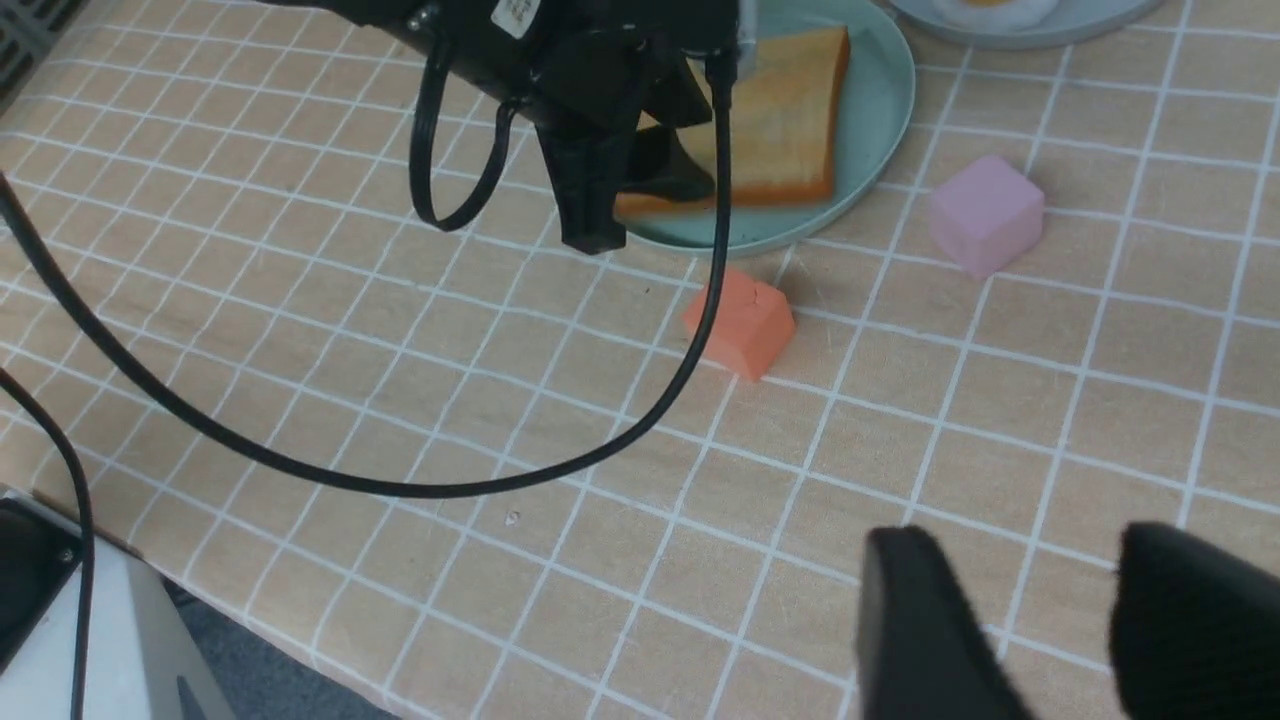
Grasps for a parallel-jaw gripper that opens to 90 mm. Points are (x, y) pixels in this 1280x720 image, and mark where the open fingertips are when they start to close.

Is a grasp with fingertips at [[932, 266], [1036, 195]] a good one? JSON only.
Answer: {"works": true}

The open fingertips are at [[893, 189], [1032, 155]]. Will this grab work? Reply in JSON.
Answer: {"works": false, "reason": "slips"}

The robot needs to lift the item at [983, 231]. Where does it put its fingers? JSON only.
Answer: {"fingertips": [[915, 255], [1058, 215]]}

